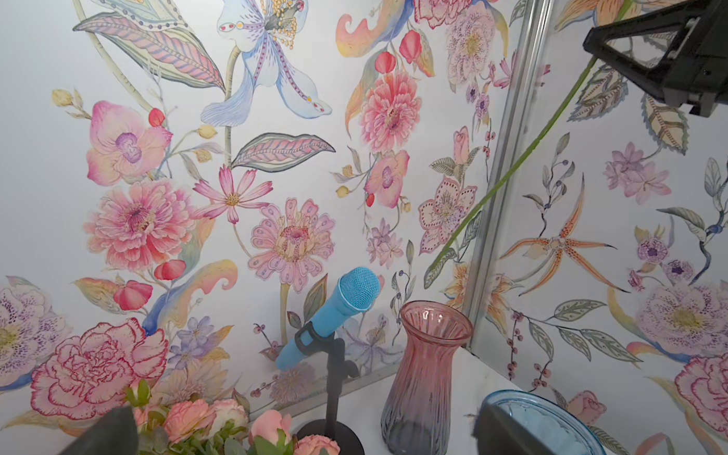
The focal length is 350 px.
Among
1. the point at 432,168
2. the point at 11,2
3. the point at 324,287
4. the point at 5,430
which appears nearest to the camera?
the point at 11,2

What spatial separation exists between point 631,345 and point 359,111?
0.59 m

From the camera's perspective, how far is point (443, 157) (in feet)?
2.29

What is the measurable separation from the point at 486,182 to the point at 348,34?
44.6 cm

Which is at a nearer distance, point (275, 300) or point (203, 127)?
point (203, 127)

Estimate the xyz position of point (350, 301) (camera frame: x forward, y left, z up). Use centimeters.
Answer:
(42.2, 2.0, -8.2)

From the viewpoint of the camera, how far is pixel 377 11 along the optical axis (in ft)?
1.70

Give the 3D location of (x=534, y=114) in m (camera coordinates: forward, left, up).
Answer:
(0.764, -0.327, 0.211)

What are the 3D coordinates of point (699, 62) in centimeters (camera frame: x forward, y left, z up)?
(28.4, -22.6, 10.7)

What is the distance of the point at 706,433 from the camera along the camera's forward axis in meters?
0.62

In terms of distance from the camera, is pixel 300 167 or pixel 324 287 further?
pixel 324 287

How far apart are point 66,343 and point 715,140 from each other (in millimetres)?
906

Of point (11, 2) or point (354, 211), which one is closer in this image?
point (11, 2)

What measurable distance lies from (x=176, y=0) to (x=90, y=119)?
15.3 cm

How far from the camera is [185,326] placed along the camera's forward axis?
1.505 feet

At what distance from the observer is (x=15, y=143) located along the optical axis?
296 millimetres

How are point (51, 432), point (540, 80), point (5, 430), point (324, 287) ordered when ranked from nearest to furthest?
1. point (5, 430)
2. point (51, 432)
3. point (324, 287)
4. point (540, 80)

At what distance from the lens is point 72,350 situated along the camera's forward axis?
1.230 ft

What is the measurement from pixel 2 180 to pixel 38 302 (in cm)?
13.2

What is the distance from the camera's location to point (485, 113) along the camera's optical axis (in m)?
0.74

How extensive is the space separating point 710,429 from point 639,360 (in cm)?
10.8

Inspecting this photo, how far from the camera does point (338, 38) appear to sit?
1.613 feet

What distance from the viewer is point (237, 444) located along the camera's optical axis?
1.232 feet
